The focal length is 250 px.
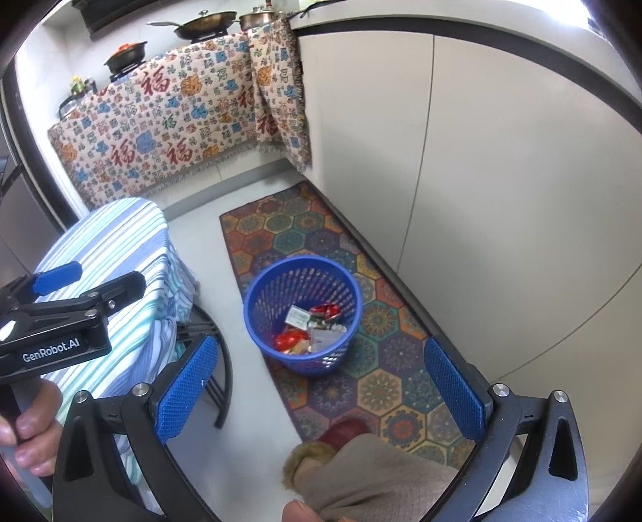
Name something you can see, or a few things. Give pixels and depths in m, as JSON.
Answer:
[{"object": "rug", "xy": [385, 361], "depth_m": 0.679}, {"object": "blue-striped cloth", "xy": [112, 249], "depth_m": 0.389}, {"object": "blue perforated basket", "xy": [261, 317], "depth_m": 0.637}]

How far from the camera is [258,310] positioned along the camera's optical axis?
0.624m

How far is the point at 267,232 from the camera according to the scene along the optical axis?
105.0 centimetres

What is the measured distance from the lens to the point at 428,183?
445 mm

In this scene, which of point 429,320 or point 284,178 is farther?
point 284,178

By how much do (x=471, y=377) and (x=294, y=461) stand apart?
1.958 feet

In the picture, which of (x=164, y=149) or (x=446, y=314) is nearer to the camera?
(x=446, y=314)

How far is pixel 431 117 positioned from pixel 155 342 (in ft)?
2.006

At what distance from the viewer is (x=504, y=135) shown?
0.242m

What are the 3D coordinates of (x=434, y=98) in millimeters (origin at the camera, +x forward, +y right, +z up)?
(318, 198, 286)

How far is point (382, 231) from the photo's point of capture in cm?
69.9

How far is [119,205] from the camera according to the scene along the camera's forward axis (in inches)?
19.62

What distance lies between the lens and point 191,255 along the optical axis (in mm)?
1013

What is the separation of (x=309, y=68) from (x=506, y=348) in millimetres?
919

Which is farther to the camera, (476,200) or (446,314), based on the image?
(446,314)

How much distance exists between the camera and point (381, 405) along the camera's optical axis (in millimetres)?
605

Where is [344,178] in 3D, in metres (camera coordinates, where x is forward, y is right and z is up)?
(0.765, 0.084, 0.283)

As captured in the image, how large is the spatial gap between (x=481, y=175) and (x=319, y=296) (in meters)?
0.505
